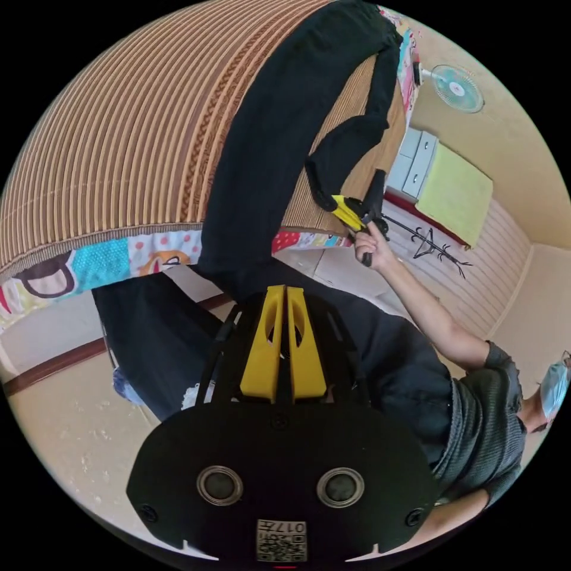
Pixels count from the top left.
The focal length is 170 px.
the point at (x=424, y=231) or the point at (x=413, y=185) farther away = The point at (x=424, y=231).
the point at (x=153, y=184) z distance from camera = 0.18 m.
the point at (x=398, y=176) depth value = 1.46 m.
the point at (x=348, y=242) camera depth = 1.11 m.
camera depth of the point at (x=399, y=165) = 1.38 m.
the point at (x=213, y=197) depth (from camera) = 0.25 m.
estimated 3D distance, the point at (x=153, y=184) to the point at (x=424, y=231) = 2.71 m.
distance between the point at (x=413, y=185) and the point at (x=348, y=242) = 1.41 m.
